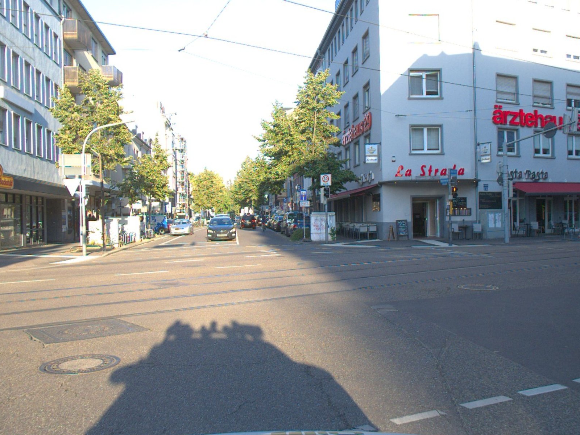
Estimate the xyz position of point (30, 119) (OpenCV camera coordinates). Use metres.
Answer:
(-14.37, -5.19, 32.38)

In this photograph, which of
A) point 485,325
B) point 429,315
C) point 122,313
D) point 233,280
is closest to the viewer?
point 485,325

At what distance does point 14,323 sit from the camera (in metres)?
8.29

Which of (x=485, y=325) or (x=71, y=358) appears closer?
(x=71, y=358)

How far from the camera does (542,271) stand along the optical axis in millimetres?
14286

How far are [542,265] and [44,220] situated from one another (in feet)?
93.7

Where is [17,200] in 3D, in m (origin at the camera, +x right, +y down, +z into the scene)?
(-14.44, -0.85, 30.96)

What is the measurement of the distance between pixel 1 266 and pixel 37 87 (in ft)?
55.4

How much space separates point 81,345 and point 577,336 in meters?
5.88

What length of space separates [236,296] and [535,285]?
593 centimetres

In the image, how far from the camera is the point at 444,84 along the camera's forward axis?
34138 millimetres

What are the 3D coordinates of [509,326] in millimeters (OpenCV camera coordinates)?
(2895, 1365, 7757)

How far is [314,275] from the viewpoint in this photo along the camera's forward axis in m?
14.3

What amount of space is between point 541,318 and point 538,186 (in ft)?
99.3

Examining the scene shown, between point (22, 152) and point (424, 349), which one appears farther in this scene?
point (22, 152)

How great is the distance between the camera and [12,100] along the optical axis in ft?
96.4

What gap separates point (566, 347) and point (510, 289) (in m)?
4.81

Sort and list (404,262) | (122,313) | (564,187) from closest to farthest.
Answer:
(122,313), (404,262), (564,187)

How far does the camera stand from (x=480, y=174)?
1363 inches

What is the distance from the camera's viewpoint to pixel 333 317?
8.40 m

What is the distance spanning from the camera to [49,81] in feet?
119

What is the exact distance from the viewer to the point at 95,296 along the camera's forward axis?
11.1 m

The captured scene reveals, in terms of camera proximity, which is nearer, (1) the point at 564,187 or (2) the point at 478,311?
(2) the point at 478,311
